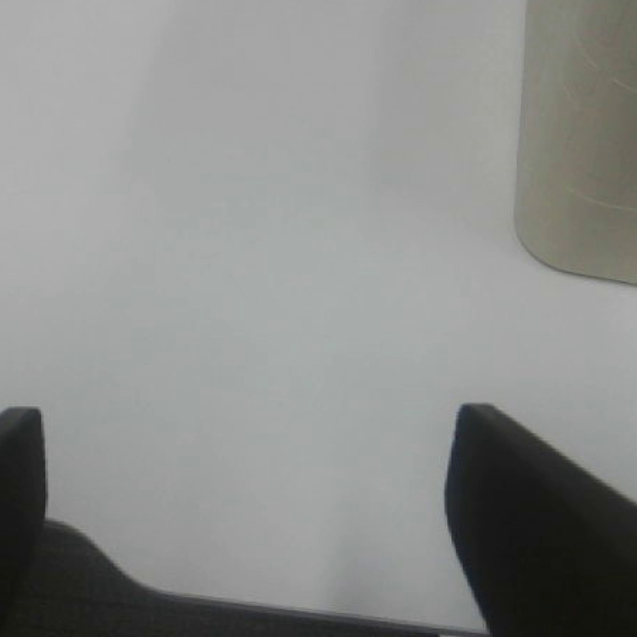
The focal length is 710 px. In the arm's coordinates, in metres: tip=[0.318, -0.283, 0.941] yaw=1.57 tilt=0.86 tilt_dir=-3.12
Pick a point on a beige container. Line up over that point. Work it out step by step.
Beige container: at (613, 112)
Going straight down, the gripper lands at: (246, 582)
Gap right in the picture ≈ 0.154 m
Gap up in the picture ≈ 0.170 m
Picture right, in the arm's axes = (cos(yaw), sin(yaw)) = (cos(1.57), sin(1.57)) = (0.001, 1.000)
Picture up, in the arm's axes = (-sin(yaw), cos(yaw)) = (-1.000, 0.001)
Move = gap right × picture right + gap up × picture up = 0.154 × (0.001, 1.000) + 0.170 × (-1.000, 0.001) = (-0.170, 0.154) m
Goal = tip + move = (0.318, -0.283) + (-0.170, 0.154) = (0.148, -0.129) m
Length of the move = √((-0.170)² + 0.154²) = 0.229 m
Lined up before the move (within 0.02 m)? 0.229 ≥ 0.02, so no
